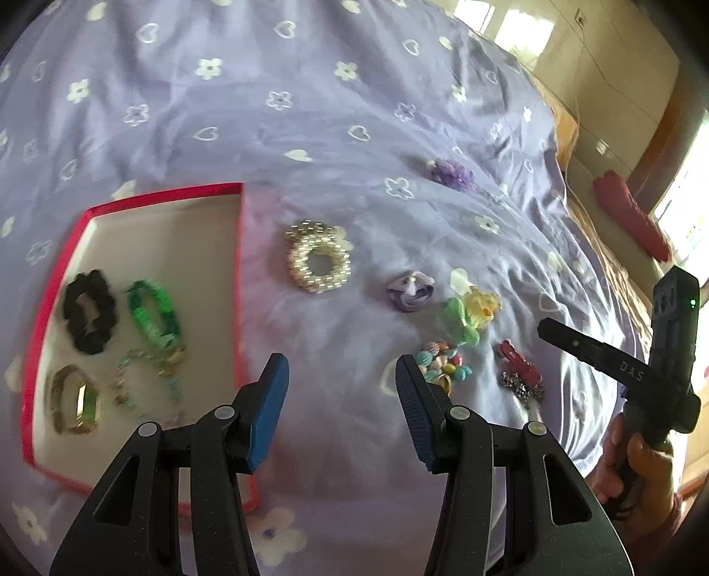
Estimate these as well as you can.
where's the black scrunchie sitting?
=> in the red-rimmed white tray
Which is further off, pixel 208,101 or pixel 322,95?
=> Pixel 322,95.
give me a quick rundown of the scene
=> Hair ties and bracelets are spread over a lilac cloth with a flower and heart pattern, and some more are in a shallow container at the left. Two black grippers reach in from the bottom. At the right, a hand holds another black gripper-like device.
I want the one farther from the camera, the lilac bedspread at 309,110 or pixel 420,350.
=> The lilac bedspread at 309,110.
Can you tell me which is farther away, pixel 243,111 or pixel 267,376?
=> Pixel 243,111.
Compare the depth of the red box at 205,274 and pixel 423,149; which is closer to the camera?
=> The red box at 205,274.
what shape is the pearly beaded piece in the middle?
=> a round ring
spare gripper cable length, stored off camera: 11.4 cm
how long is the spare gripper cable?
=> The spare gripper cable is 11.4 cm long.
